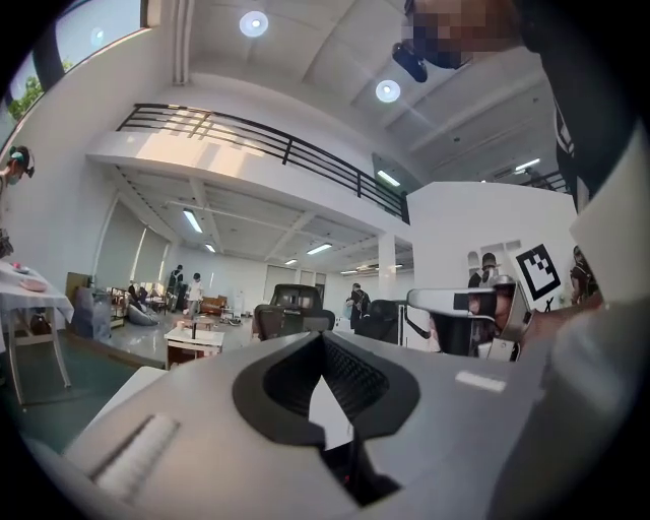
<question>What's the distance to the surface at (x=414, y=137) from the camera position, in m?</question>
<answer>The estimated depth of the surface at (x=414, y=137) from the camera is 4.03m.</answer>
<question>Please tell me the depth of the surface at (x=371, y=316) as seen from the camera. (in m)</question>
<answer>The camera is separated from the surface at (x=371, y=316) by 1.19m.</answer>
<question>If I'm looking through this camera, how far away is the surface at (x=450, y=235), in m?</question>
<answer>Along the camera's viewing axis, the surface at (x=450, y=235) is 2.70m out.</answer>
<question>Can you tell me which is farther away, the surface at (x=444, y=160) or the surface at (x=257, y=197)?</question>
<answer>Of the surface at (x=444, y=160) and the surface at (x=257, y=197), the one sitting further away is the surface at (x=444, y=160).</answer>
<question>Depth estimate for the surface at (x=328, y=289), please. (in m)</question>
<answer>The range from the camera to the surface at (x=328, y=289) is 5.98m.</answer>
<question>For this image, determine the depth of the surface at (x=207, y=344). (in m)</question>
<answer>In this image, the depth of the surface at (x=207, y=344) is roughly 1.25m.</answer>
